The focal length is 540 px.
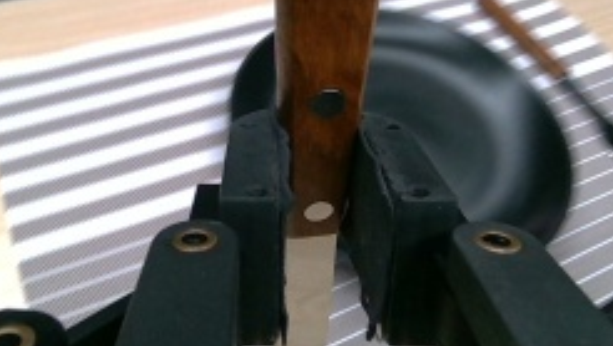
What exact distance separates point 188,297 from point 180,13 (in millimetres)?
372

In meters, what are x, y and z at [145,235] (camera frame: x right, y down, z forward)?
(-0.088, 0.034, 0.294)

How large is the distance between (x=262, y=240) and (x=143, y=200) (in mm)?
245

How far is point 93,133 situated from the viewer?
1.071ft

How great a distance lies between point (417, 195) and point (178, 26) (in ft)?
1.14

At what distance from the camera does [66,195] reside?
30.0 cm

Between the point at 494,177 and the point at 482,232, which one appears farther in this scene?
the point at 494,177

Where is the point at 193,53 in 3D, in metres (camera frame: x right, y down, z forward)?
(-0.081, -0.085, 0.376)

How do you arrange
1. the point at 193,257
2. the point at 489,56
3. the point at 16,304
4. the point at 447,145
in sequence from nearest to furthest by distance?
1. the point at 193,257
2. the point at 16,304
3. the point at 447,145
4. the point at 489,56

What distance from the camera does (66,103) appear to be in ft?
1.10

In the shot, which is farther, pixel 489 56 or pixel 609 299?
pixel 489 56

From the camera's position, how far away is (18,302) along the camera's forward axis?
264 mm

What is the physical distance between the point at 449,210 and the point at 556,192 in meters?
0.27

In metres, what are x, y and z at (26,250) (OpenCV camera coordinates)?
(-0.148, 0.041, 0.279)

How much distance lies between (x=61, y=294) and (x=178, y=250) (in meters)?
0.23

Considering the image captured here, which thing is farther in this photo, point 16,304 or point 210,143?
point 210,143

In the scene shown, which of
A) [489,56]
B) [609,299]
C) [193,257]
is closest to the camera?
[193,257]

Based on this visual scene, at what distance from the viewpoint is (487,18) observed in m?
0.44

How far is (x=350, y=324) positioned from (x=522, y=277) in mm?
227

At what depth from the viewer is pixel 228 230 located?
73 mm

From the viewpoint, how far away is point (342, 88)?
0.09 m

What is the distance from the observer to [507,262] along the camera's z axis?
0.227 ft

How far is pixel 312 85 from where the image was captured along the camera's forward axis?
89 millimetres
